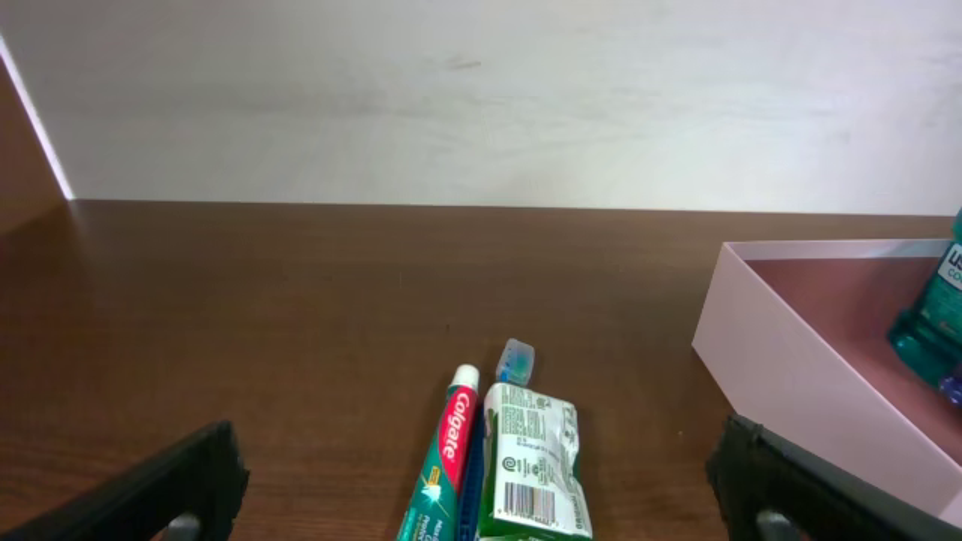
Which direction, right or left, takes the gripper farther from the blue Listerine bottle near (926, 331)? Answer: left
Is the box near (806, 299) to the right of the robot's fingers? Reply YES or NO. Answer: YES
